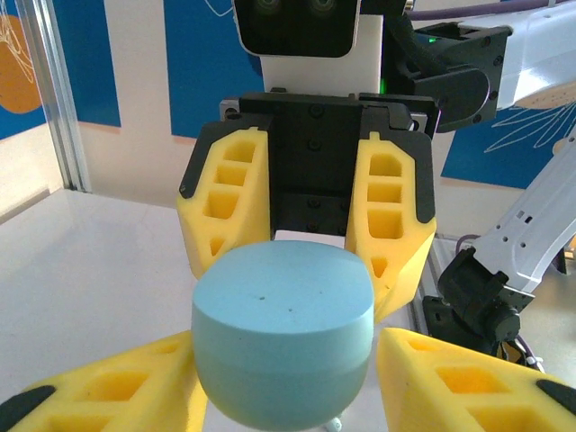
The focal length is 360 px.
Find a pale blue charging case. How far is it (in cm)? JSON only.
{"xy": [283, 310], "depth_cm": 6.8}
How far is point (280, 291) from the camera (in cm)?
7.4
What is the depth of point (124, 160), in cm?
77.3
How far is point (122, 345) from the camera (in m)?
0.434
